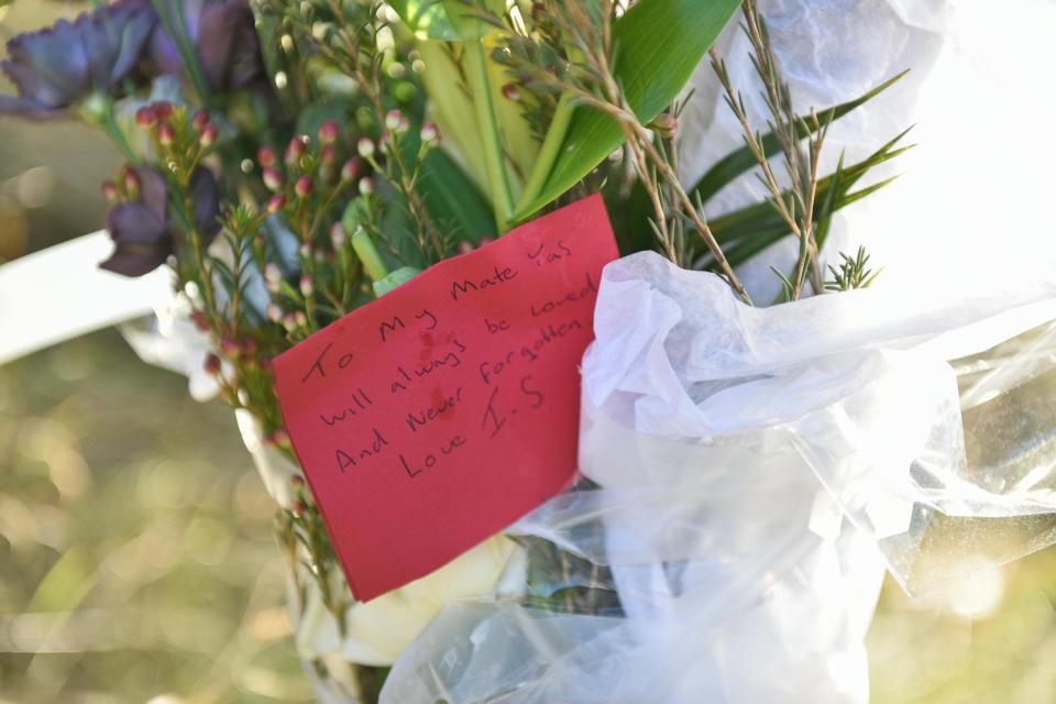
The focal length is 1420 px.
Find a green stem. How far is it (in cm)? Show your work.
Pixel: (490, 133)
Opposite edges: (472, 41), (505, 230)
Size in pixels = √((505 − 472)² + (230 − 41)²) = 192 px
Physical size ≈ 5.2 cm
Depth = focal length × physical size ÷ size in pixels = 1420 × 5.2 ÷ 192 = 38.5 cm
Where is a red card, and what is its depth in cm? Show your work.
Pixel: (450, 397)
Opposite edges: (334, 546), (602, 202)
Size in pixels = √((602 − 334)² + (546 − 202)²) = 436 px
Physical size ≈ 11.9 cm
Depth = focal length × physical size ÷ size in pixels = 1420 × 11.9 ÷ 436 = 38.8 cm
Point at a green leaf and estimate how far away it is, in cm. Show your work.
Pixel: (773, 227)
Opposite edges: (690, 235), (910, 147)
Size in pixels = √((910 − 690)² + (235 − 147)²) = 237 px
Physical size ≈ 6.6 cm
Depth = focal length × physical size ÷ size in pixels = 1420 × 6.6 ÷ 237 = 39.5 cm
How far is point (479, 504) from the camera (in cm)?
40.1
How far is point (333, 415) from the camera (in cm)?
37.9
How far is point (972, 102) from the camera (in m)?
0.39
